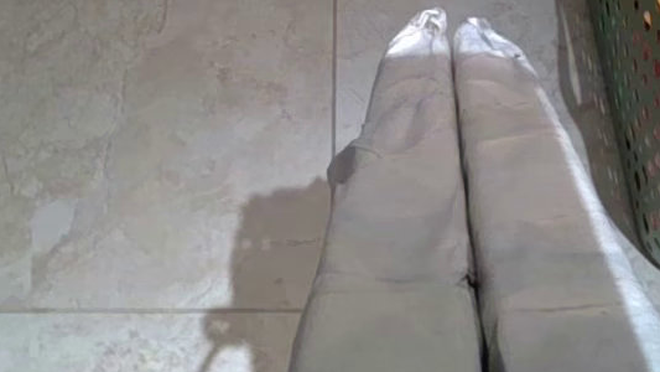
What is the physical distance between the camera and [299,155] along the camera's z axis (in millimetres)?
723

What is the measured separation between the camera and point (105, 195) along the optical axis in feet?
2.38

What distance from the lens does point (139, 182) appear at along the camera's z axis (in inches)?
28.56

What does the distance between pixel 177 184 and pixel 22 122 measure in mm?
155

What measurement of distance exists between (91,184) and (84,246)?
0.177 feet

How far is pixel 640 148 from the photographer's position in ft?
2.11

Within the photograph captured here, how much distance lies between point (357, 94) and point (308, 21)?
0.08m

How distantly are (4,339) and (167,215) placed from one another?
169 mm

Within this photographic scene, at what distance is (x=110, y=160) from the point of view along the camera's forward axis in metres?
0.73

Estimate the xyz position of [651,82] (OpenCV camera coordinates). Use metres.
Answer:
(0.242, -0.078, 0.588)

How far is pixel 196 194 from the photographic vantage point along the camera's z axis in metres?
0.72

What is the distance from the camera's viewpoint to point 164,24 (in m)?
0.76

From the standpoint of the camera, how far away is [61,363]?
0.71 meters

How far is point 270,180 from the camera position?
72.1 centimetres

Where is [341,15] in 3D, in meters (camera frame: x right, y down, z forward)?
(0.010, -0.161, 0.745)

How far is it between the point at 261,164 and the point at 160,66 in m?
0.13

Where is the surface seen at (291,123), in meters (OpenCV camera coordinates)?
(-0.035, -0.058, 0.728)
